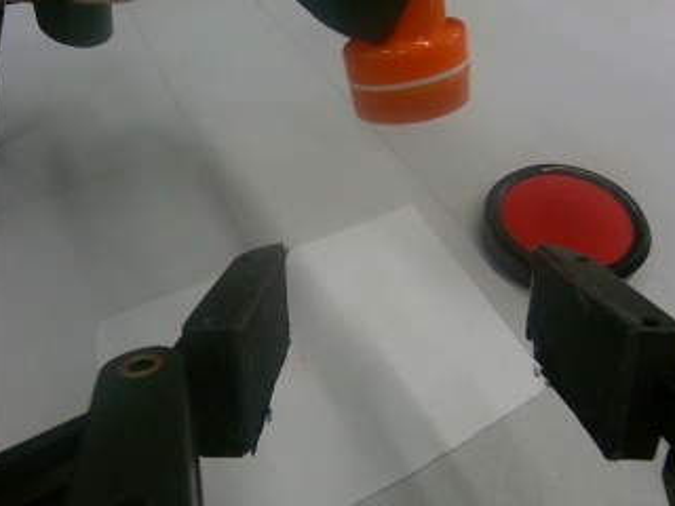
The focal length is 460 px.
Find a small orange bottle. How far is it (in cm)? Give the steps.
Location: (408, 74)
Edge pixels: (346, 71), (467, 53)
Span in pixels = √((467 − 346)² + (71 − 53)²) = 122 px
True span ≈ 2.6 cm
Distance = focal length × true span ÷ span in pixels = 460 × 2.6 ÷ 122 = 9.8 cm
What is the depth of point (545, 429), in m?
0.155
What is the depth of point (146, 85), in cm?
29.2
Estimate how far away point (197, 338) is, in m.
0.071
